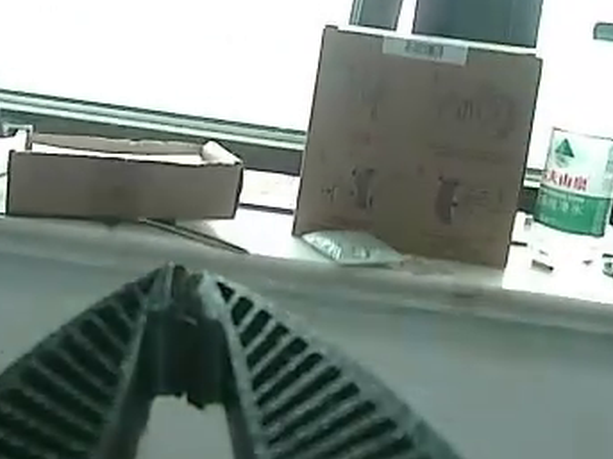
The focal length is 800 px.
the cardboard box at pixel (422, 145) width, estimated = 17.3 cm
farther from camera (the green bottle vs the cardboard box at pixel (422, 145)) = the green bottle
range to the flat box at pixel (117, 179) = 63.6 cm
